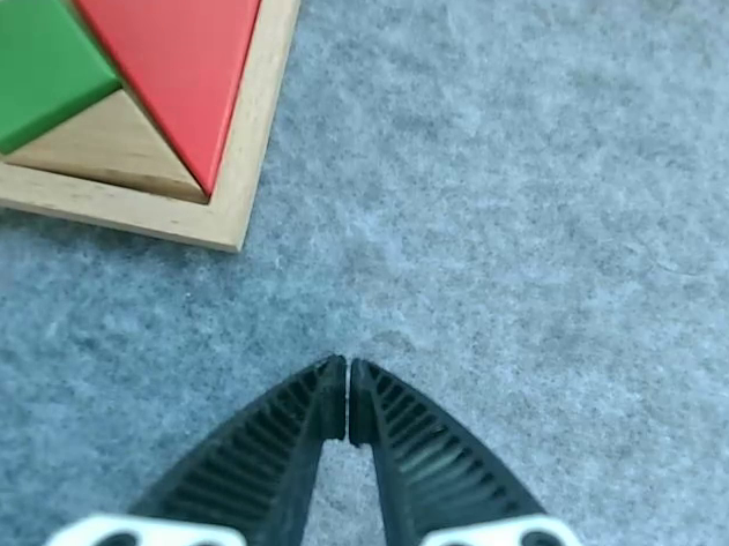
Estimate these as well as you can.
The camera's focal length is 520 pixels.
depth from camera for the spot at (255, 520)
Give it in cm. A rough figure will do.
8
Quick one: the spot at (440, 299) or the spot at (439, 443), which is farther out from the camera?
spot at (440, 299)
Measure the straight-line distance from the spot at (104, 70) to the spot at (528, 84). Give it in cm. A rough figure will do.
12
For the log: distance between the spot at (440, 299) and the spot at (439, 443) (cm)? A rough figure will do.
6
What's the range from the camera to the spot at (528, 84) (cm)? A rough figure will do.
17
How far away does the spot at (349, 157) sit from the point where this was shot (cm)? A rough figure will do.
15
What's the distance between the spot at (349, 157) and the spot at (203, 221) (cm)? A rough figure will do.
5
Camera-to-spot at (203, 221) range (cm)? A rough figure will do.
13
